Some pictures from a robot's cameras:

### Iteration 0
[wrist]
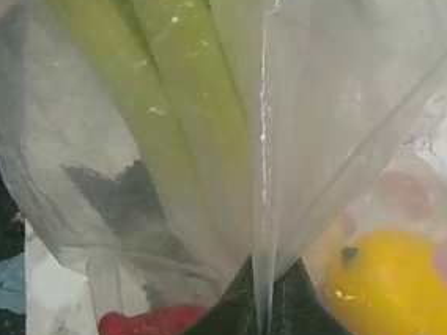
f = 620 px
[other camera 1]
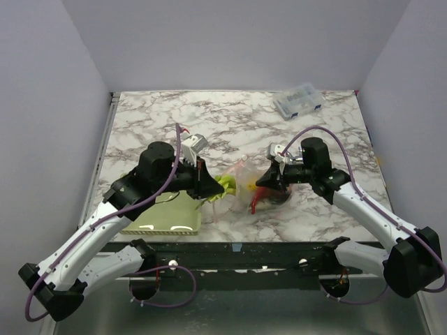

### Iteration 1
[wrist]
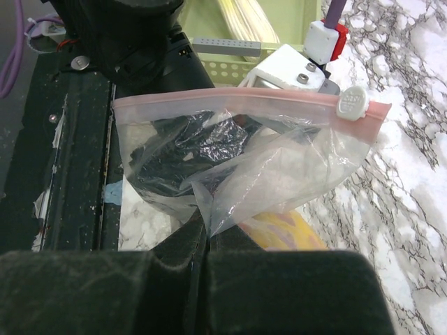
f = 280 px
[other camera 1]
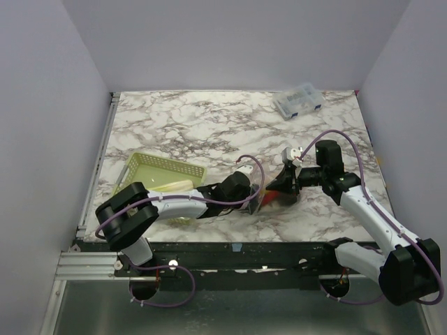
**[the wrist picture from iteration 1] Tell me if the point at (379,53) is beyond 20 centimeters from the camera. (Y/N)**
Y

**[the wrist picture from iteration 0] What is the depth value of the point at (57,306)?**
33 centimeters

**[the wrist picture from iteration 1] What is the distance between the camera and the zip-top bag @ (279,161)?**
12 centimeters

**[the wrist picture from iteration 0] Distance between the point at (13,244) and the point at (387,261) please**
25 centimeters

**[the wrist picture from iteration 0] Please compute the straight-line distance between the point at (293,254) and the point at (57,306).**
25 centimeters

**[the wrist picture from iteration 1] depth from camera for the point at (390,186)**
32 centimeters

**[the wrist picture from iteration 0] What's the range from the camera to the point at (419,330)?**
15 centimeters

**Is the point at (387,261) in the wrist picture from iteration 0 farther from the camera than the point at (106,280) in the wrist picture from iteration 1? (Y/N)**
Y

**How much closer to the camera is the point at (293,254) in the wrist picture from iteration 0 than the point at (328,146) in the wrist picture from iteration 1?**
2 centimeters

